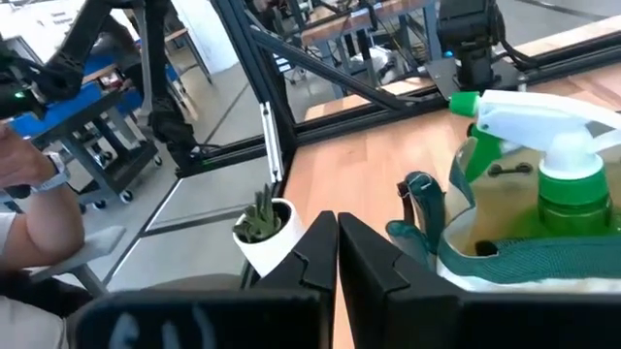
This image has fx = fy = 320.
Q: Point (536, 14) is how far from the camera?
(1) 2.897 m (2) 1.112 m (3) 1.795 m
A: (1) 2.897 m
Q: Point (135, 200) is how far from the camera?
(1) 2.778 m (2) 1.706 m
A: (1) 2.778 m
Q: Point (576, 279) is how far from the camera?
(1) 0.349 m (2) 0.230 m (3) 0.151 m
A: (3) 0.151 m
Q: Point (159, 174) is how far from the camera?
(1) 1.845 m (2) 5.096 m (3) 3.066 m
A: (3) 3.066 m
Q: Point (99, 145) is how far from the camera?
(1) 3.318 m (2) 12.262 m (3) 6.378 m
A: (1) 3.318 m
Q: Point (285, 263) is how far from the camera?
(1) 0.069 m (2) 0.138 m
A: (1) 0.069 m
